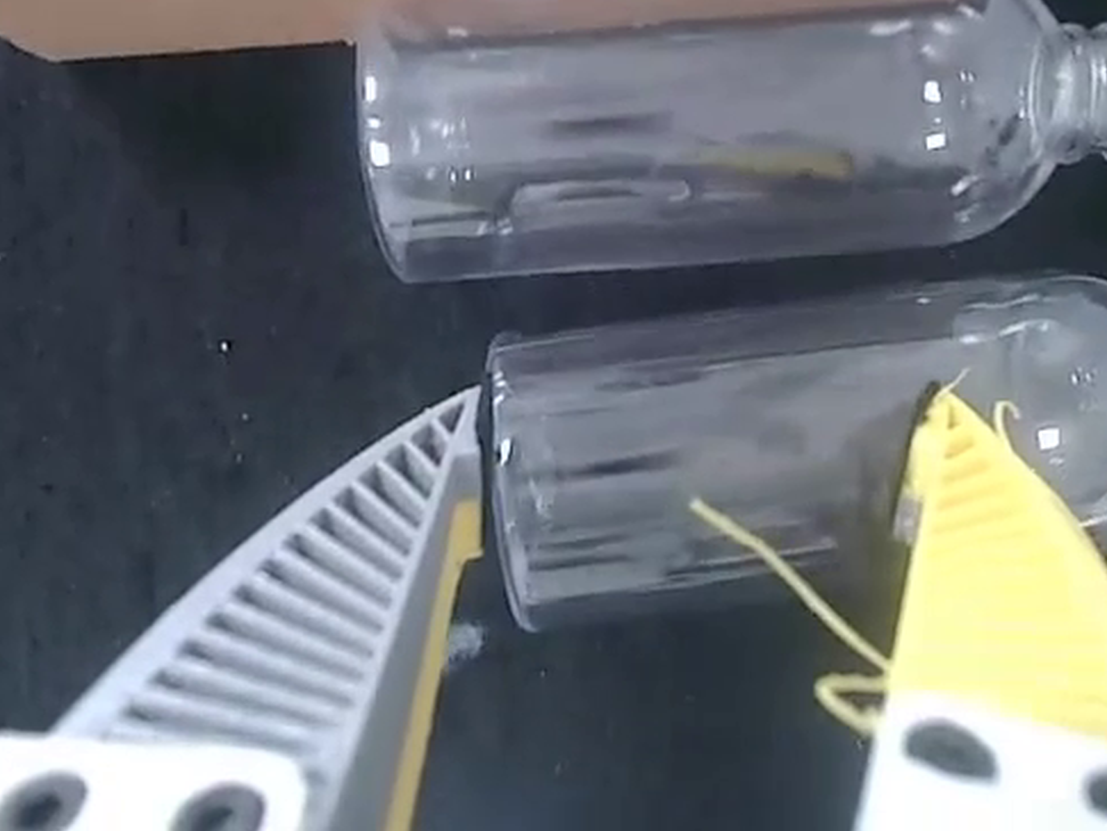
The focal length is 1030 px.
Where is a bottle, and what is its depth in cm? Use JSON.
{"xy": [887, 128], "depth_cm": 13.4}
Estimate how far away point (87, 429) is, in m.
0.17
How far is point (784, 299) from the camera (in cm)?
16.4
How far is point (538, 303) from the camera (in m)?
0.17
